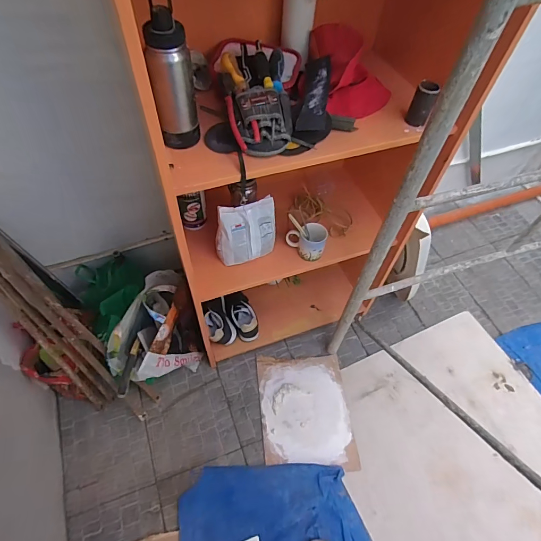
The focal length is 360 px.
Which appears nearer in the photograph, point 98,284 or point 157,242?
point 98,284

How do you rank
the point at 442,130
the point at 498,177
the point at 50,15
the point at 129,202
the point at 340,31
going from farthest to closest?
the point at 498,177 > the point at 129,202 > the point at 50,15 > the point at 340,31 > the point at 442,130

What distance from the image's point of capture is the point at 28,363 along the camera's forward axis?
3.942 feet

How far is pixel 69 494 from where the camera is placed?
1.156 meters

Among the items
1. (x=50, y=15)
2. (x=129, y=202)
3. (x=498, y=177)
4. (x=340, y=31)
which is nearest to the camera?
(x=340, y=31)

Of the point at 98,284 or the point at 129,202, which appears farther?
the point at 129,202

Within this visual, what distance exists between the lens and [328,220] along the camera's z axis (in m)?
1.178

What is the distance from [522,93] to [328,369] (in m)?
1.542

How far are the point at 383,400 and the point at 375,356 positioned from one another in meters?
0.174

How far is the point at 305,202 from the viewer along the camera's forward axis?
1188 millimetres

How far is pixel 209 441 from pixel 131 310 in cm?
54.8

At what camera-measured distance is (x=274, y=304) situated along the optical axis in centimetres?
146.2

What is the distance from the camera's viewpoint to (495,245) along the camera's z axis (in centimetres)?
185.1

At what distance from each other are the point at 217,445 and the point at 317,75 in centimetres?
118.9

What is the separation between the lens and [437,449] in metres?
1.290

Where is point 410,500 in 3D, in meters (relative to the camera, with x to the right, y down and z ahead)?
(0.461, 0.760, 1.189)

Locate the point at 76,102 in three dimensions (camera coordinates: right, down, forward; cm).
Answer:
(-65.6, -56.9, 122.0)

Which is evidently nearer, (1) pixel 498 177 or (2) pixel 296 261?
(2) pixel 296 261

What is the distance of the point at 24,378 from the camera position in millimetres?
1146

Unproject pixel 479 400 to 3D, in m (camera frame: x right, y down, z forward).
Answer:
(0.809, 0.505, 1.393)

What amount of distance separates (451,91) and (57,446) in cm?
148.1

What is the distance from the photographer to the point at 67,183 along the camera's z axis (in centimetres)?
129.9

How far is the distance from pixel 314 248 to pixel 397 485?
852 mm
